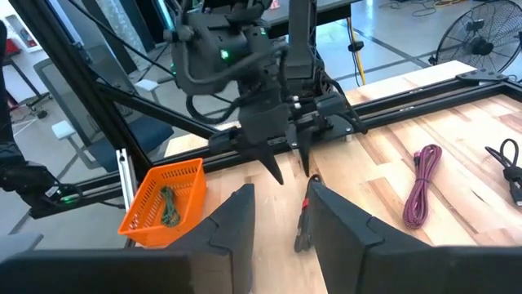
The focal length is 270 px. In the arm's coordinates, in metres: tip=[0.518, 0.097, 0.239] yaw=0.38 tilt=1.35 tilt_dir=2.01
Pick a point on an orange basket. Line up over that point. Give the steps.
Orange basket: at (180, 175)
Going straight down, the gripper lands: below the picture
Offset right in the picture ≈ -0.221 m
Offset up in the picture ≈ 0.314 m
Picture right, in the arm's axes = (cos(yaw), sin(yaw)) = (cos(0.38), sin(0.38)) = (0.929, 0.371)
Picture up, in the arm's axes = (-sin(yaw), cos(yaw)) = (-0.371, 0.929)
Move = offset right * picture right + offset up * picture up = -0.221 * (0.929, 0.371) + 0.314 * (-0.371, 0.929) = (-0.322, 0.210) m
Target = tip + move = (0.518, 0.097) + (-0.322, 0.210) = (0.196, 0.307) m
Length of the move = sqrt((-0.322)^2 + 0.210^2) = 0.384 m
Already lined up (within 0.02 m)? 0.384 >= 0.02, so no
